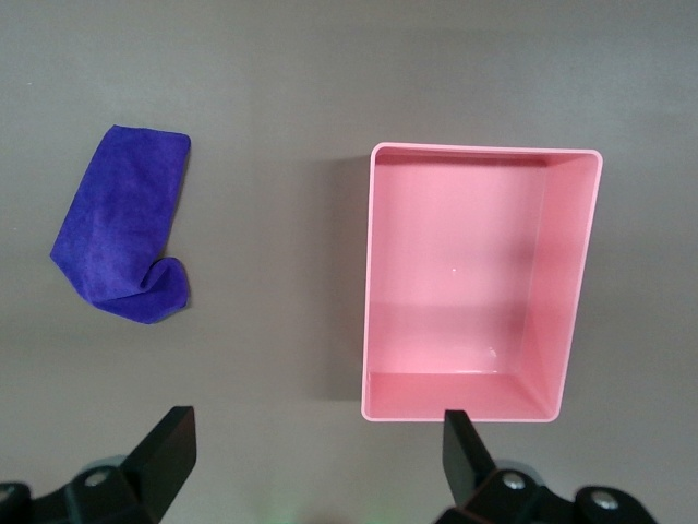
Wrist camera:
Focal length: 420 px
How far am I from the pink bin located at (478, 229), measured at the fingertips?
About 0.434 meters straight-line.

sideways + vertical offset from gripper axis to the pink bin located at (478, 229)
It's 0.179 meters right and 0.059 meters up in the gripper's frame.

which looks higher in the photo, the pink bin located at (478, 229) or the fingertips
In the photo, the pink bin located at (478, 229) appears higher than the fingertips.

